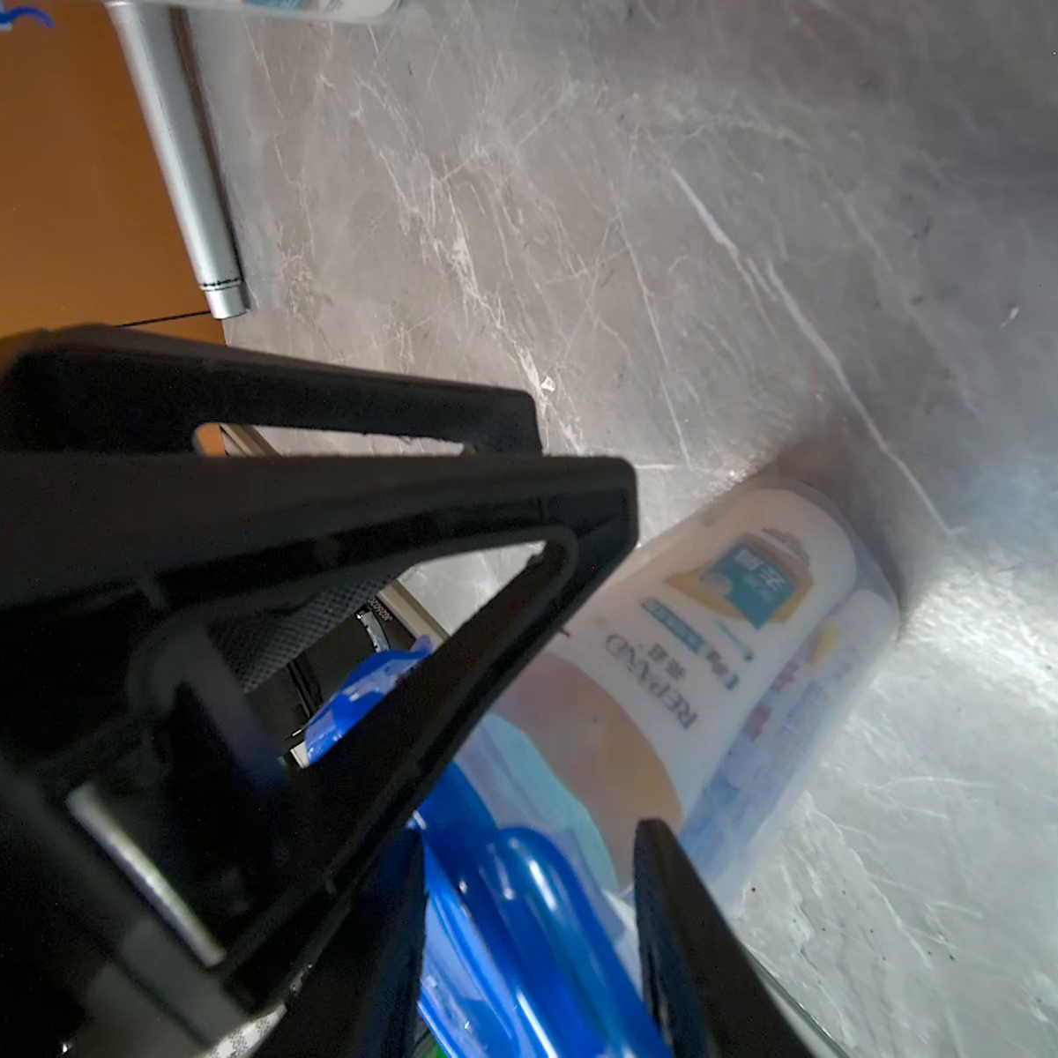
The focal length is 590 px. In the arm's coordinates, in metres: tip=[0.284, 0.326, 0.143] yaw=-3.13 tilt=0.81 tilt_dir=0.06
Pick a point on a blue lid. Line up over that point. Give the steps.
Blue lid: pixel (510, 897)
Where the gripper would land: (559, 830)
Offset right in the image ≈ 0.001 m
Offset up in the image ≈ -0.002 m
Image right, in the arm's axes = (cos(yaw), sin(yaw)) = (cos(-3.13), sin(-3.13)) = (-1.000, -0.012)
Image up, in the arm's axes = (-sin(yaw), cos(yaw)) = (0.012, -1.000)
Move = offset right × image right + offset up × image up = 0.001 × (-1.000, -0.012) + (-0.002) × (0.012, -1.000) = (-0.001, 0.002) m
New position = tip + move = (0.284, 0.326) + (-0.001, 0.002) = (0.283, 0.328) m
Length of the move = √((-0.001)² + 0.002²) = 0.002 m
Lined up to begin with (within 0.02 m)? 0.002 < 0.02, so yes
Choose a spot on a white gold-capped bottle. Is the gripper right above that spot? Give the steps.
White gold-capped bottle: pixel (711, 623)
Where the gripper would land: (559, 830)
Offset right in the image ≈ -0.008 m (measured parallel to the ground, though from here the point appears right of the landing spot)
Offset up in the image ≈ 0.005 m
Image right, in the arm's axes = (cos(yaw), sin(yaw)) = (cos(-3.13), sin(-3.13)) = (-1.000, -0.012)
Image up, in the arm's axes = (-sin(yaw), cos(yaw)) = (0.012, -1.000)
Move = offset right × image right + offset up × image up = -0.008 × (-1.000, -0.012) + 0.005 × (0.012, -1.000) = (0.008, -0.005) m
New position = tip + move = (0.284, 0.326) + (0.008, -0.005) = (0.292, 0.321) m
Length of the move = √(0.008² + (-0.005)²) = 0.009 m
Lined up (within 0.02 m)? 0.009 < 0.02, so yes
